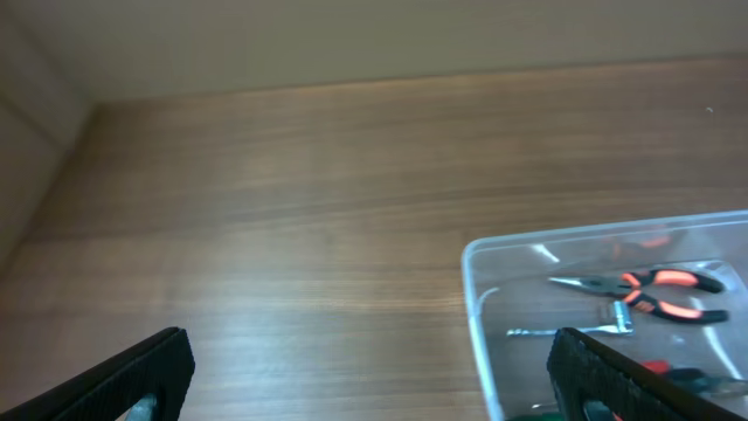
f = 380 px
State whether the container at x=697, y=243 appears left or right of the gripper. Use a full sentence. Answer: In the photo, the container at x=697, y=243 is found to the right of the gripper.
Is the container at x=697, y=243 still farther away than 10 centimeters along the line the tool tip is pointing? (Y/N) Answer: Y.
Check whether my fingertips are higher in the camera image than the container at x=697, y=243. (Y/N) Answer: N.
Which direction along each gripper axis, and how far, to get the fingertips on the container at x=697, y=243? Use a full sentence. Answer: Move the gripper 33.1 centimeters to the right, 12.7 centimeters down and 26.1 centimeters forward.
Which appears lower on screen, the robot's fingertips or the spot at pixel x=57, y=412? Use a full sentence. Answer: In the photo, the spot at pixel x=57, y=412 appears lower than the robot's fingertips.
